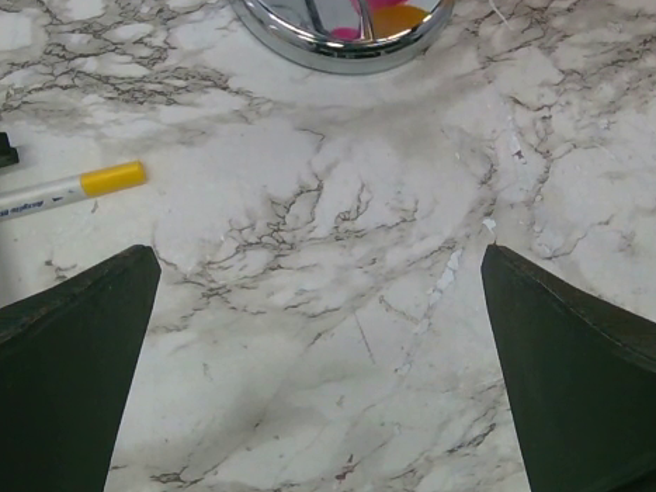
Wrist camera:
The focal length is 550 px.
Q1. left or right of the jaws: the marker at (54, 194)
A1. Left!

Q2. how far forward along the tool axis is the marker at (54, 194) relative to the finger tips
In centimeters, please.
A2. Looks like 9.6cm.

